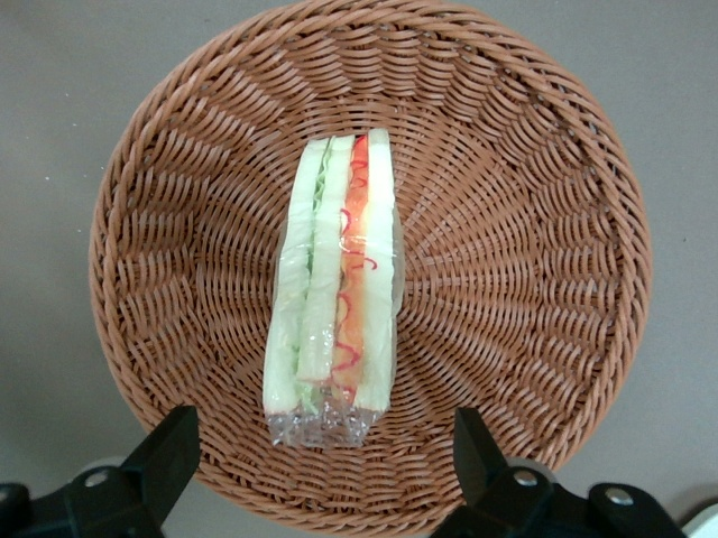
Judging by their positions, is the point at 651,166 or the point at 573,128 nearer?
the point at 573,128

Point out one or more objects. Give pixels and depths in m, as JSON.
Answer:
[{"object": "basket", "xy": [539, 270], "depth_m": 0.266}]

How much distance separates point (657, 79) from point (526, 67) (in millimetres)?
115

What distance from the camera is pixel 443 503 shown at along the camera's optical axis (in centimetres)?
25.4

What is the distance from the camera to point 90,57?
256 mm

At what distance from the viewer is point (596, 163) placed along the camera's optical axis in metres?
0.21

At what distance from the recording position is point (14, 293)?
285 millimetres

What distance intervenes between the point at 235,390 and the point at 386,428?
10.2 cm

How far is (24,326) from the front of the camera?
0.29 metres

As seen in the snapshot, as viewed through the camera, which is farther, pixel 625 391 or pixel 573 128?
pixel 625 391

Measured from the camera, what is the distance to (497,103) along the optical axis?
225mm

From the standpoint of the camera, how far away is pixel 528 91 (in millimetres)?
208

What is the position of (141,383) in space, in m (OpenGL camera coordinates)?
(-0.124, -0.061, -0.243)

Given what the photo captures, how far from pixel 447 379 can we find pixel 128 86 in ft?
0.87

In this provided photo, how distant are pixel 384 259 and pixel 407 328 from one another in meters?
0.09

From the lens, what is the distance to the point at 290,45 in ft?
0.69

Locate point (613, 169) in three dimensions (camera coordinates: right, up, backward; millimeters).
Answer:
(124, 52, -214)

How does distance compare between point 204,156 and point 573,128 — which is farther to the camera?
point 204,156
